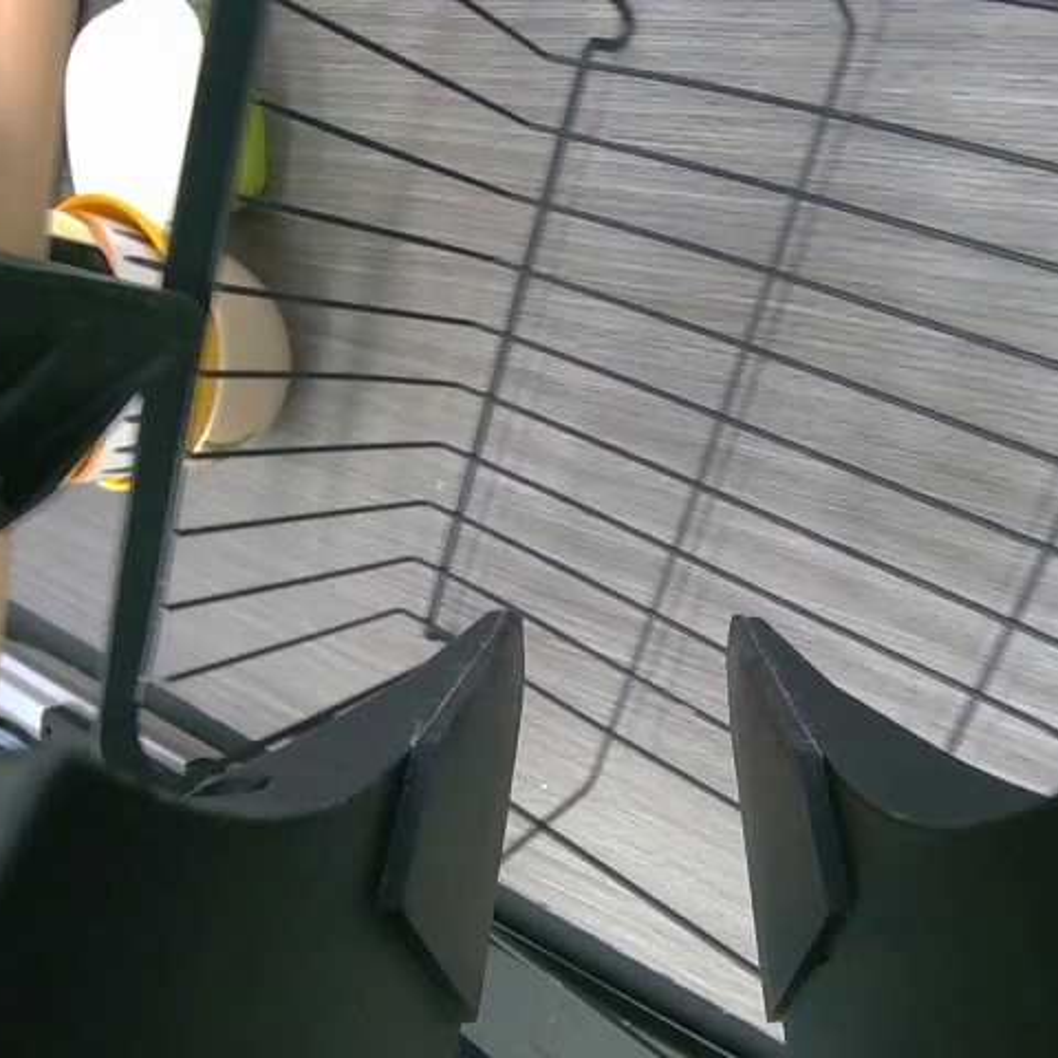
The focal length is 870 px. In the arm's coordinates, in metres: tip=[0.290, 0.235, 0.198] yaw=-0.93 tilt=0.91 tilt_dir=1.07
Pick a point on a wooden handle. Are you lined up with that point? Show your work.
Wooden handle: pixel (20, 38)
Where the gripper would land if lowered straight down: (868, 545)
Error right in the picture ≈ -0.142 m
Error up in the picture ≈ 0.122 m
Picture right, in the arm's axes = (cos(yaw), sin(yaw)) = (cos(-0.93), sin(-0.93)) = (0.598, -0.802)
Picture up, in the arm's axes = (-sin(yaw), cos(yaw)) = (0.802, 0.598)
Move = error right × picture right + error up × picture up = -0.142 × (0.598, -0.802) + 0.122 × (0.802, 0.598) = (0.013, 0.187) m
Target = tip + move = (0.290, 0.235) + (0.013, 0.187) = (0.303, 0.422) m
Distance to move = √(0.013² + 0.187²) = 0.187 m
Lined up (within 0.02 m)? 0.187 ≥ 0.02, so no
